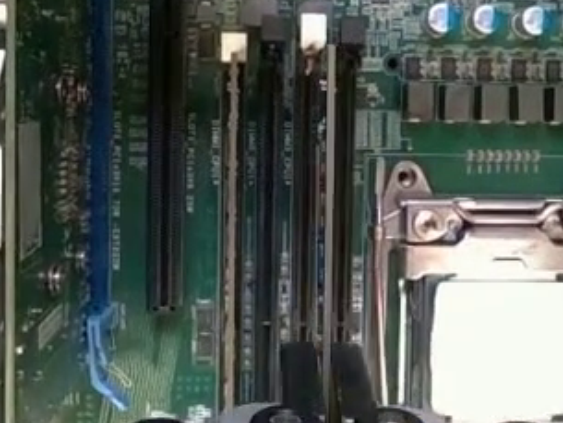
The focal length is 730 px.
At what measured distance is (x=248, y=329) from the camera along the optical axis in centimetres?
20.7

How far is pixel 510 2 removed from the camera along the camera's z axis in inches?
8.01

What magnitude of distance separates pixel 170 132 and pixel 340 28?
0.05m

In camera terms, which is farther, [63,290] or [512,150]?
[512,150]

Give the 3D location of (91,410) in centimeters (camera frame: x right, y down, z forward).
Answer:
(-5.3, 5.6, 20.8)

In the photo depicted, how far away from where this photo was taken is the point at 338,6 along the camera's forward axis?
7.88 inches

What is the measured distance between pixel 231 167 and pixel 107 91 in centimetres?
4.7

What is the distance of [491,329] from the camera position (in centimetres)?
20.7

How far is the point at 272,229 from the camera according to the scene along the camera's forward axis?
20.3cm

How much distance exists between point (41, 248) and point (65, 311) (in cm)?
2.5

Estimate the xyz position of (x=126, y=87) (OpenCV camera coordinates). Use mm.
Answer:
(-43, -34, 199)

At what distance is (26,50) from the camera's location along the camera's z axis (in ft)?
0.44

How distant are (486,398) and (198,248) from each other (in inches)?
3.58

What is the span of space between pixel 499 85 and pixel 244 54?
0.240 ft

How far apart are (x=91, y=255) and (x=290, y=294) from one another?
5.6 centimetres

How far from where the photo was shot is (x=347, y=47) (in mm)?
186

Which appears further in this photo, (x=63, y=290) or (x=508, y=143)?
(x=508, y=143)

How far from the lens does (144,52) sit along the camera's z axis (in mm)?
198

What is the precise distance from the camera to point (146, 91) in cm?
19.9

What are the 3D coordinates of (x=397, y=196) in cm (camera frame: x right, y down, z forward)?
(3.3, -0.4, 20.6)

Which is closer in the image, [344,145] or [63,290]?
[63,290]
